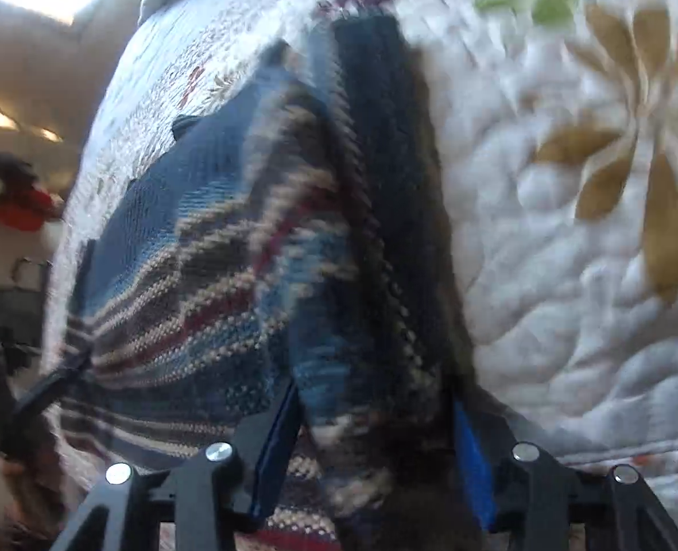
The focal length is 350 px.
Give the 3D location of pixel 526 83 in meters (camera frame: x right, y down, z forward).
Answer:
(0.066, -0.073, 0.102)

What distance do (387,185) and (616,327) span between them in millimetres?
87

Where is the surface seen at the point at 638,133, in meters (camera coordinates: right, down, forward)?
(0.093, -0.049, 0.075)

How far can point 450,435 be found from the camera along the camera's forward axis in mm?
103

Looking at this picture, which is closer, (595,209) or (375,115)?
(595,209)

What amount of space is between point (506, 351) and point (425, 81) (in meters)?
0.113

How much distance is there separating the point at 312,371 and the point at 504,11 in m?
0.171

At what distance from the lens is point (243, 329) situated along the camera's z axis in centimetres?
14.9

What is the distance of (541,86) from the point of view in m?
0.098

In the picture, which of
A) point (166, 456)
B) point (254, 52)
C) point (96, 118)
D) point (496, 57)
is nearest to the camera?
point (496, 57)

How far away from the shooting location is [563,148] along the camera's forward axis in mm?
91

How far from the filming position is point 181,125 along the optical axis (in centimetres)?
25.5

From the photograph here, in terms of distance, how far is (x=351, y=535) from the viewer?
8.7 centimetres

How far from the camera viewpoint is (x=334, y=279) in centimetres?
10.3

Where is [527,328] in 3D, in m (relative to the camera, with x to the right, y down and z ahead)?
(0.056, 0.015, 0.093)

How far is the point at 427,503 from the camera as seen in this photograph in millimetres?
98

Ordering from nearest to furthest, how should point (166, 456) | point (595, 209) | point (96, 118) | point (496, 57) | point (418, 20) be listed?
point (595, 209) < point (496, 57) < point (418, 20) < point (166, 456) < point (96, 118)

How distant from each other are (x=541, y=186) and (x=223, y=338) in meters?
0.142

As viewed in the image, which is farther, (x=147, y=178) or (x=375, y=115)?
(x=147, y=178)

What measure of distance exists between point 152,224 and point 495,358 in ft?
0.726

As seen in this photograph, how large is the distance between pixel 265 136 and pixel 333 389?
0.093m

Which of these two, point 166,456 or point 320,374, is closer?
point 320,374

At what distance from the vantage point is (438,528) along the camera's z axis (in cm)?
9.6
